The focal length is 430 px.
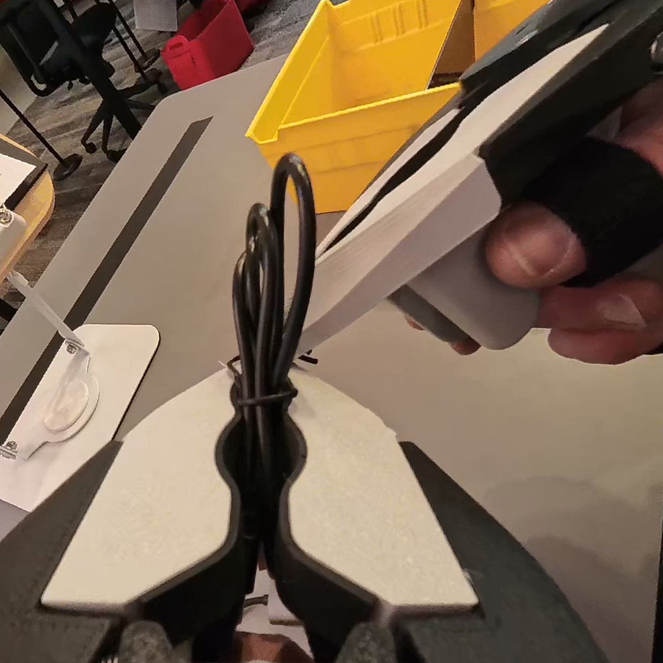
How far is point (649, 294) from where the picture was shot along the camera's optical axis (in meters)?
0.149

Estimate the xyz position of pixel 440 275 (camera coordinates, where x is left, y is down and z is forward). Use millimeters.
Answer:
(-27, -13, 126)

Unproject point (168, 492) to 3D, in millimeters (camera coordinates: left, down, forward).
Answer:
(31, 30, 73)

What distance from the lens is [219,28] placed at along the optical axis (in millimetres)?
2554

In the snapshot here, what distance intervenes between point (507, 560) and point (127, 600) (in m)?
0.059

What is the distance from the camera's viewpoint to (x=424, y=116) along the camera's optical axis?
0.359 meters

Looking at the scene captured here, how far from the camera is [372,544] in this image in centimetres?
6.8

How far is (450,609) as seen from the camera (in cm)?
6.0

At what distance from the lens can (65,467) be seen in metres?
0.380

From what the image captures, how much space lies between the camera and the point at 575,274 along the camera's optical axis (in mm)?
126

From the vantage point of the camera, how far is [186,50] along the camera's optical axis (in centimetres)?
250.0

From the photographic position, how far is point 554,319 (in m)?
0.166

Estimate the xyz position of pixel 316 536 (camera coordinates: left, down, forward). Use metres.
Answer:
(0.003, 0.035, 0.069)
